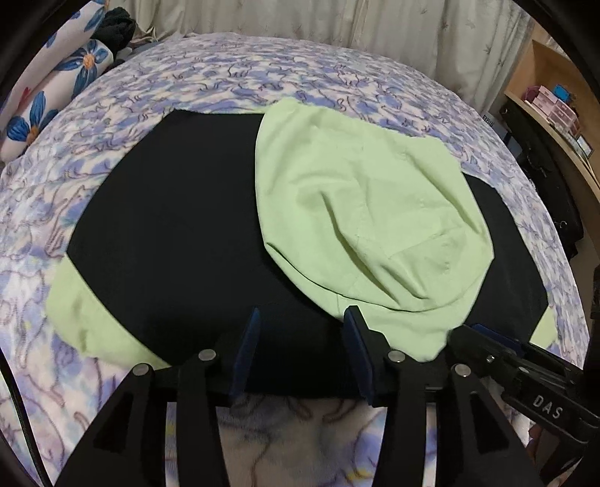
pixel 439,142 or pixel 304,223 in front	Pixel 304,223.
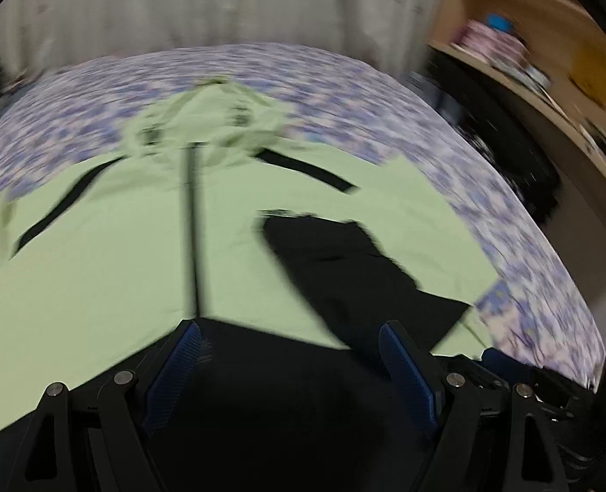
pixel 341,227 or pixel 288,67 in front	Pixel 341,227.
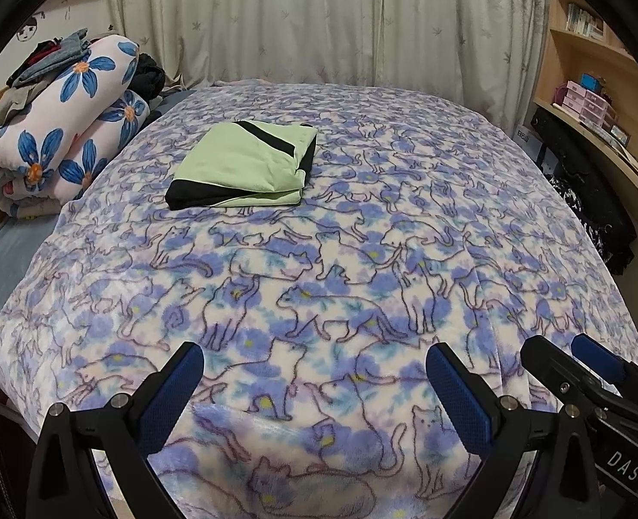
pixel 444,382 or pixel 325,274 in front	Pixel 444,382.
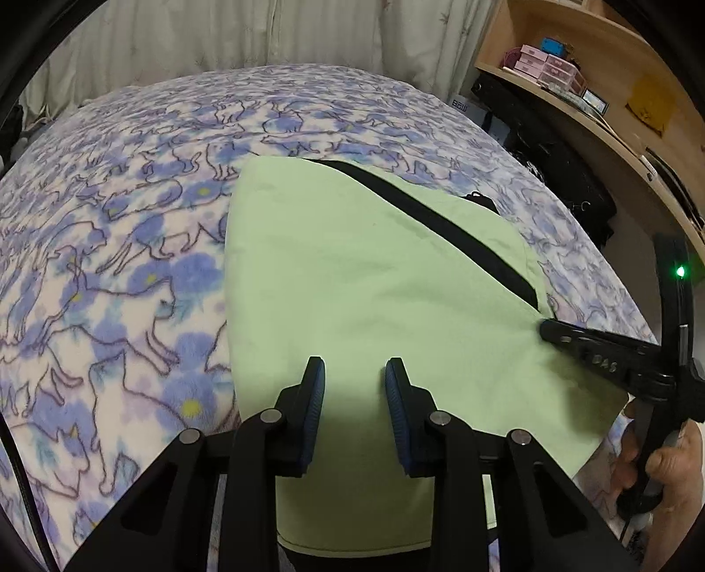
pixel 473,175 or pixel 198,134 in front	Pixel 198,134.
